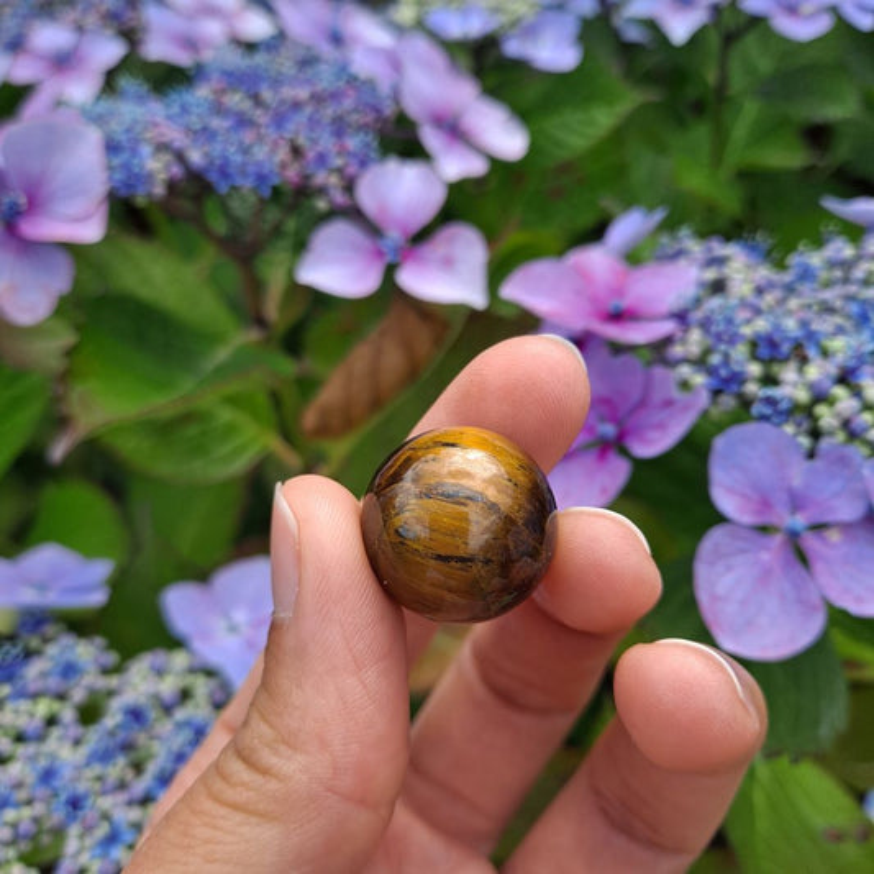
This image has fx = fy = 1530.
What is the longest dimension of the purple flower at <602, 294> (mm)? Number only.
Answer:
37
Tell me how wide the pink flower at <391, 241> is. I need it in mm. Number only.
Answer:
39
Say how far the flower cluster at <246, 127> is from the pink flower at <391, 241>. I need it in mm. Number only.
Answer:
43
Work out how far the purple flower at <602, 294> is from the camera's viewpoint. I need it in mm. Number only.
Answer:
314
